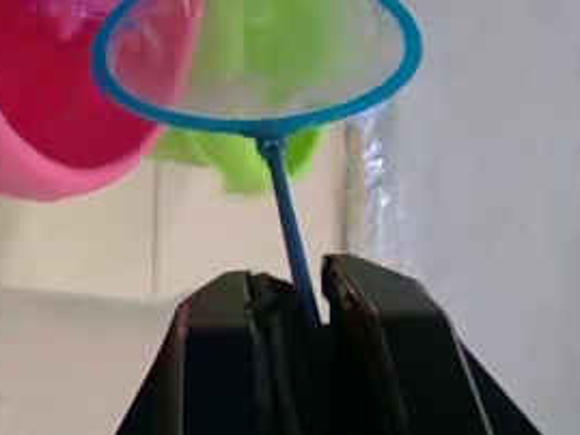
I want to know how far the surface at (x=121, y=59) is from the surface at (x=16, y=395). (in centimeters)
11 cm
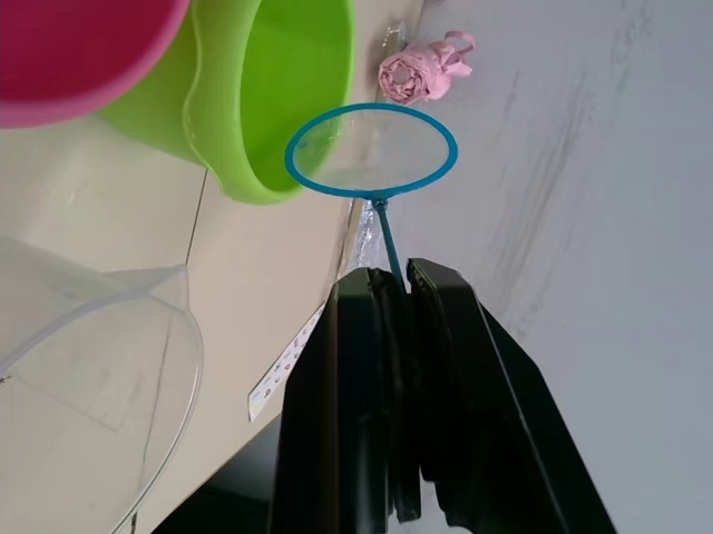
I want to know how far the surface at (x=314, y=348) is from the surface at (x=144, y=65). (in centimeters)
12 cm
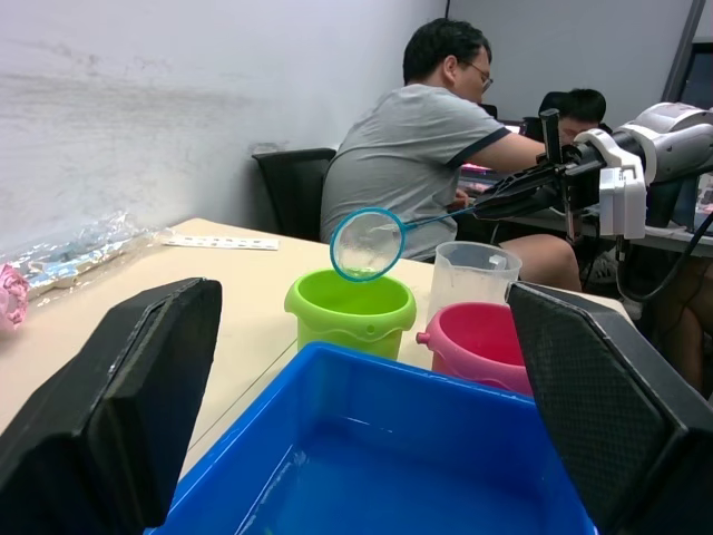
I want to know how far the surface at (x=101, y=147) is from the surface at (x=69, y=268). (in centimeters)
23 cm
